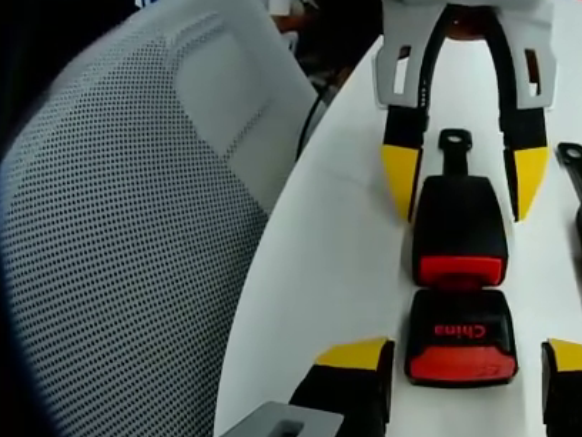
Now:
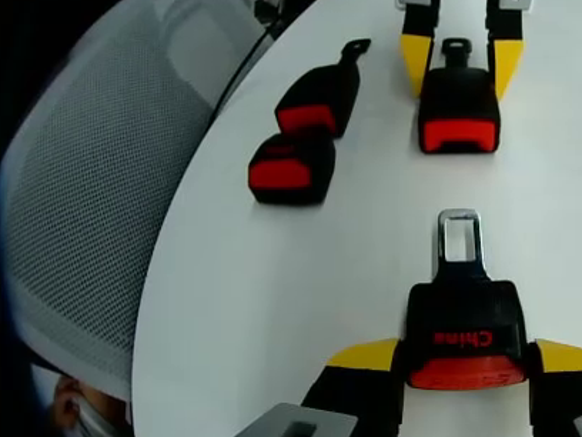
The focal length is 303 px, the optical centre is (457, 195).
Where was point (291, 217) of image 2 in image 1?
[461, 398]
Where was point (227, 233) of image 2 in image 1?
hidden
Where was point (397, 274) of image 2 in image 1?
out of view
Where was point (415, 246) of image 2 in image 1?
out of view
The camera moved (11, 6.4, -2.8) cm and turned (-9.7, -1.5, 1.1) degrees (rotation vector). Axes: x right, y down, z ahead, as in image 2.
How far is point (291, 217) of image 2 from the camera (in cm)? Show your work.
In image 1: (461, 398)
Lens distortion: too large to triangulate
Estimated depth ≈ 16.8 cm
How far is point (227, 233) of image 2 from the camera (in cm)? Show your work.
In image 1: hidden, so can't triangulate
Estimated depth ≈ 16.0 cm
